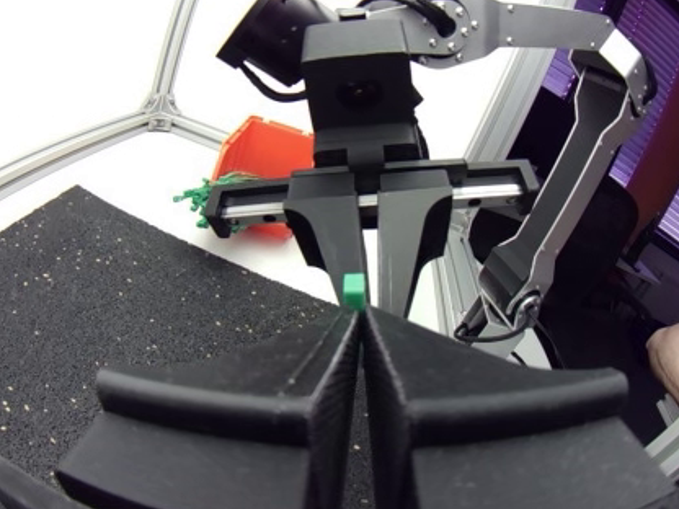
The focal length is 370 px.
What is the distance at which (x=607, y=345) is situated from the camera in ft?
3.510

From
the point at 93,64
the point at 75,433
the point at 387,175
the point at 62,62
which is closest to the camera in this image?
the point at 387,175

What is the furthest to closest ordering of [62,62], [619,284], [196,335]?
[619,284], [62,62], [196,335]

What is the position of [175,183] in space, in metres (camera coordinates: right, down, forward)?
(-0.290, -0.119, 0.598)

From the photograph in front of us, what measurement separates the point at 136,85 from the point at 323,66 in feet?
2.465

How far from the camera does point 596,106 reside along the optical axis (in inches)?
12.52

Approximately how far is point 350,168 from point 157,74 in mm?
782

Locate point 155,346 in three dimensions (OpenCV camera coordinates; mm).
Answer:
(-179, 93, 323)

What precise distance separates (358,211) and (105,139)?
0.682 m

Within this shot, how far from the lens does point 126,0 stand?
0.481 meters

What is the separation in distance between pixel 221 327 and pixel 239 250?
16.5 centimetres

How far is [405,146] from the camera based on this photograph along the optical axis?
0.499ft

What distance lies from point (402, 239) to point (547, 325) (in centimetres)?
113.4

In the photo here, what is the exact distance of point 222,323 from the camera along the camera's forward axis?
0.382m

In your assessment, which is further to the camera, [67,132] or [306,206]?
[67,132]

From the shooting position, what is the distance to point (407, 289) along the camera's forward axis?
133 mm

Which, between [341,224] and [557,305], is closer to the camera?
[341,224]

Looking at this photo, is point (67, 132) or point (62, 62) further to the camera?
point (67, 132)

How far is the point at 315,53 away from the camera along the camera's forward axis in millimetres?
125

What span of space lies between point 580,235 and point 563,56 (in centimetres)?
165.8

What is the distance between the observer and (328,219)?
146 mm

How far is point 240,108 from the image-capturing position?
0.755 metres

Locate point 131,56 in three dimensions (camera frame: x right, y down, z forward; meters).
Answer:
(-0.435, -0.391, 0.590)
